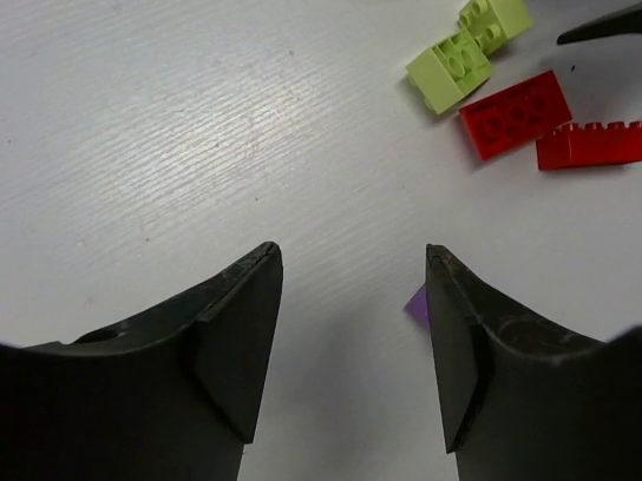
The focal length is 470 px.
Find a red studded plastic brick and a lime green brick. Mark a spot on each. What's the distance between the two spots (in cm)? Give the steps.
Red studded plastic brick: at (515, 116), depth: about 26.5 cm
Lime green brick: at (452, 67), depth: about 25.6 cm
Gap in the image plane: about 4.5 cm
Depth gap = 26.5 - 25.6 = 0.9 cm
Distance = sqrt(gap in the image plane^2 + depth gap^2) = sqrt(4.5^2 + 0.9^2) = 4.6 cm
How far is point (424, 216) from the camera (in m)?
0.27
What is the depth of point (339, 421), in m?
0.25
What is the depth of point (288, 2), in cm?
25.5
